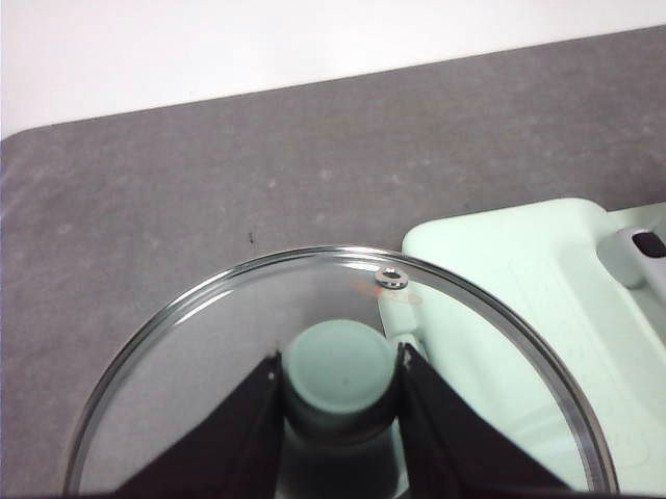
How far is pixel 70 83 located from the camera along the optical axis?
62.4cm

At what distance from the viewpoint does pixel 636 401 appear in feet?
0.893

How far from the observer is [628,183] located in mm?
507

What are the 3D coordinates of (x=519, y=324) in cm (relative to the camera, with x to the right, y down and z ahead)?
(6.5, 2.7, 17.3)

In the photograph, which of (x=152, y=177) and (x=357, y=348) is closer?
(x=357, y=348)

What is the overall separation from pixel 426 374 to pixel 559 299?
0.838ft

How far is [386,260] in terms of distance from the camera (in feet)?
0.627

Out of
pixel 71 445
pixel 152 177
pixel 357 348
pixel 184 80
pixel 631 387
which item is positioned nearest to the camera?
pixel 357 348

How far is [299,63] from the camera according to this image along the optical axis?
2.163 ft

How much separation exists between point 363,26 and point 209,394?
23.38 inches

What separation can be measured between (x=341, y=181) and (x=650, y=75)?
446 mm

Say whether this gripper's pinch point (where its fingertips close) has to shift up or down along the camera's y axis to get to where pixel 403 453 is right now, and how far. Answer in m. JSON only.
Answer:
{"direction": "down", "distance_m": 0.018}

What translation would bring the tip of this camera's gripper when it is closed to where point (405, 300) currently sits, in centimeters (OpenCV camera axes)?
(2.5, -0.7, 5.0)

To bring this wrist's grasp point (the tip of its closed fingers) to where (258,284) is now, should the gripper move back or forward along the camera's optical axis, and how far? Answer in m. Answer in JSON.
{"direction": "forward", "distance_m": 0.047}

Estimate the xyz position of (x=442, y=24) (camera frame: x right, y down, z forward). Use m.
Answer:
(0.140, -0.311, 0.653)

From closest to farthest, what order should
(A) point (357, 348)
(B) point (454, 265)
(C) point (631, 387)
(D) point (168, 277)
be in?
(A) point (357, 348) → (C) point (631, 387) → (B) point (454, 265) → (D) point (168, 277)

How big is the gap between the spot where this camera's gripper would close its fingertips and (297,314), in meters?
0.045

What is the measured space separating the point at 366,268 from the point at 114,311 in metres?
0.349

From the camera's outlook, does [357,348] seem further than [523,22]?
No

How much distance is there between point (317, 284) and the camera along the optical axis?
7.24 inches

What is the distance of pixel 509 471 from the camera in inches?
2.73

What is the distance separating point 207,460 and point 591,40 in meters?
0.810

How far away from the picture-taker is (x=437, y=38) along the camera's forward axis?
0.668 m

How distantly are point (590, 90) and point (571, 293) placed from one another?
412 mm

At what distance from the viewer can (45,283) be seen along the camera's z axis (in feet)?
1.577

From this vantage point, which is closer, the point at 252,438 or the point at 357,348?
the point at 252,438

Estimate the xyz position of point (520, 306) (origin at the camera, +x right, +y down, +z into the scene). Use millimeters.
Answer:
(121, 38, 320)
